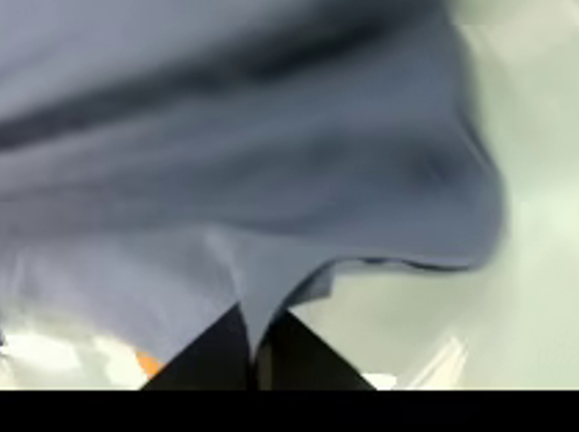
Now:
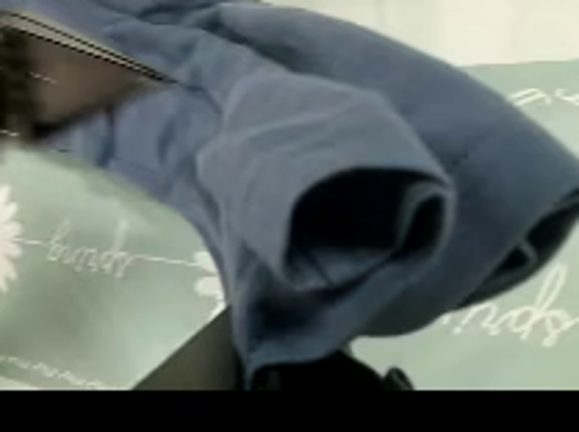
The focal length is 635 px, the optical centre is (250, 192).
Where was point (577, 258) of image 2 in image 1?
[495, 324]
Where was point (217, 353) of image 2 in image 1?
on the gripper
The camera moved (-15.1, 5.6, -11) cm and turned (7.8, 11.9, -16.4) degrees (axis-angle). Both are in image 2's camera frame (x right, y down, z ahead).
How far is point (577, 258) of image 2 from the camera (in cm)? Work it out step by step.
Match in image 1: (495, 324)
Lens distortion: small
With the camera's turn undone = (495, 324) rotated by (-7.8, -11.9, 16.4) degrees = (303, 453)
Shift in x = 303 - 577 = -274 px
Pixels from centre = 303 - 250 = 53 px
Depth = (focal length · move right - pixels from centre · move ahead) / shift = (635 · (-15.1) - 53 · (-11)) / (-274) = (-9588.5 - (-583)) / (-274) = -9005.5 / (-274) = 32.9 cm
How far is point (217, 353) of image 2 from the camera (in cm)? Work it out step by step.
Match in image 1: it moves with the camera, so can't triangulate
Depth by eye ≈ 15.0 cm
